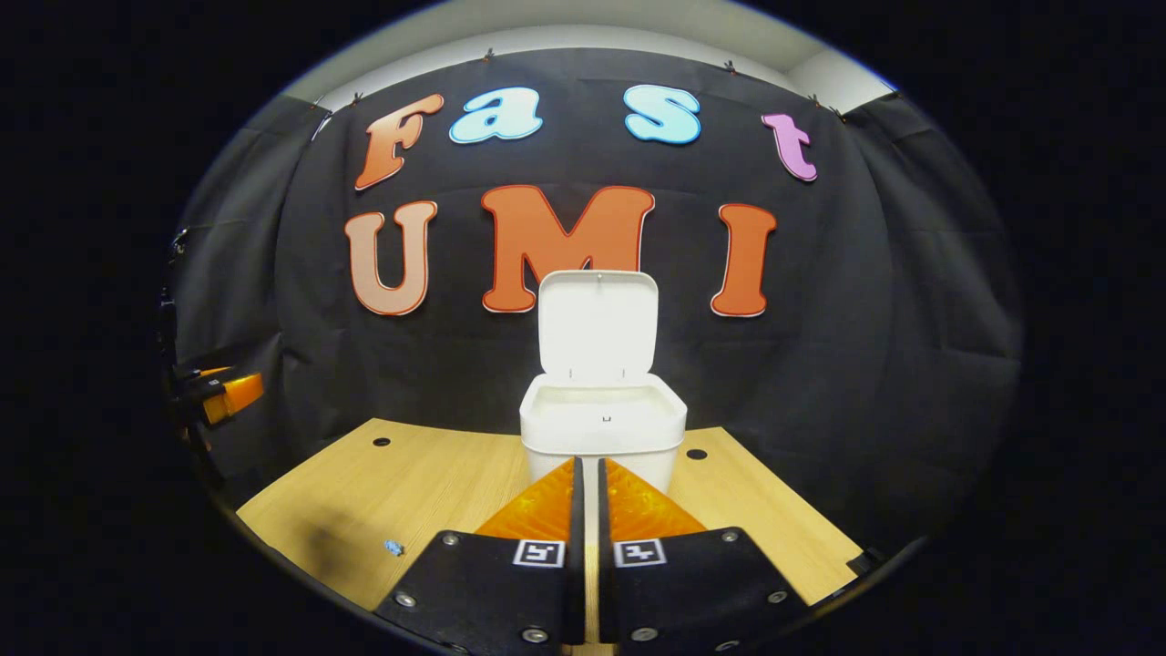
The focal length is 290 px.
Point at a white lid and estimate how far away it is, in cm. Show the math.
Location: (597, 303)
Endpoints: (539, 323), (656, 326)
Apparent size = sqrt((656 - 539)**2 + (326 - 323)**2) = 117 px
Actual size ~ 18.2 cm
Depth = focal length * actual size / apparent size = 290 * 18.2 / 117 = 45.1 cm
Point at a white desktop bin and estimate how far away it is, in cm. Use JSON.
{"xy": [593, 390], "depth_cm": 43.8}
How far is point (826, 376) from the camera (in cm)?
56.0
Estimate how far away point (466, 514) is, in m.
0.402
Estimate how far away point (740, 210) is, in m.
0.526
